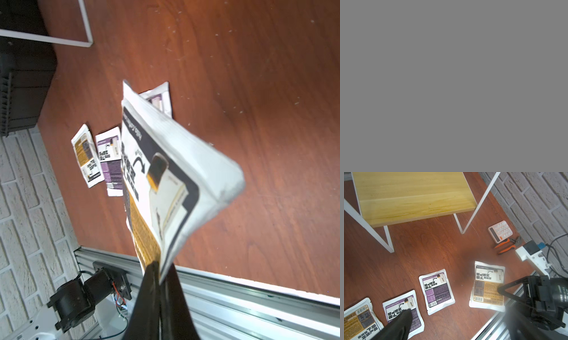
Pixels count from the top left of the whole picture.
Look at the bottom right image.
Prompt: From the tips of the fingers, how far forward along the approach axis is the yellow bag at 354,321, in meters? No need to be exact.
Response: approximately 0.11m

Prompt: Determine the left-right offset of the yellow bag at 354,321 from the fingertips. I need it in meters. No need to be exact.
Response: left by 0.29m

